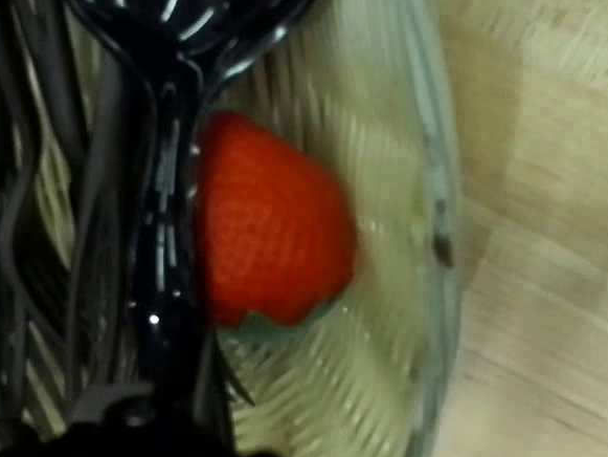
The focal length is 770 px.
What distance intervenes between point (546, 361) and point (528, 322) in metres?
0.012

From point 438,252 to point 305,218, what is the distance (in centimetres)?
3.5

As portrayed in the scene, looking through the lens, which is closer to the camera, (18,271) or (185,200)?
(185,200)

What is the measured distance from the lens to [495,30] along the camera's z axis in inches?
6.74

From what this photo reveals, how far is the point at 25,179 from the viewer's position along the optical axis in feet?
0.577

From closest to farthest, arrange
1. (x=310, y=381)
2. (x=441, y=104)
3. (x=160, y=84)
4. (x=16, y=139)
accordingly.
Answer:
(x=441, y=104), (x=160, y=84), (x=16, y=139), (x=310, y=381)

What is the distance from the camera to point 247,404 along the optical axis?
0.206 meters

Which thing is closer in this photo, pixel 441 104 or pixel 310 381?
pixel 441 104

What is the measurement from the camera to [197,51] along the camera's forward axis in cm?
15.0

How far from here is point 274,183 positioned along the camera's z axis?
0.520ft

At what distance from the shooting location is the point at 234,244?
6.15 inches

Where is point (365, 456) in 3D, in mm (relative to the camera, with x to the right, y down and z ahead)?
(14, 52, 172)

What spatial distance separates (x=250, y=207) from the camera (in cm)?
15.6

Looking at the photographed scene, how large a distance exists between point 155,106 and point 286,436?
0.312 feet

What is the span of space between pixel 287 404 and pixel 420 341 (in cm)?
6.4

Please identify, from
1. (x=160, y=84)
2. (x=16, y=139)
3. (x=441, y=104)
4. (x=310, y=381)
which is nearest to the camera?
(x=441, y=104)

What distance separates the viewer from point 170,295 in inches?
6.12

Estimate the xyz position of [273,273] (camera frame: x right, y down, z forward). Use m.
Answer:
(-0.006, 0.009, 0.158)

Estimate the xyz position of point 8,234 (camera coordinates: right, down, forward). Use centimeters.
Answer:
(-6.9, 0.1, 17.8)

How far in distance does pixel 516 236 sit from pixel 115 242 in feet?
0.313

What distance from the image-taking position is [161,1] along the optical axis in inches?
5.79

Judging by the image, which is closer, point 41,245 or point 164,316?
point 164,316

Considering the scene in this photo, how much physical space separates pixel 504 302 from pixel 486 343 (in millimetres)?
13
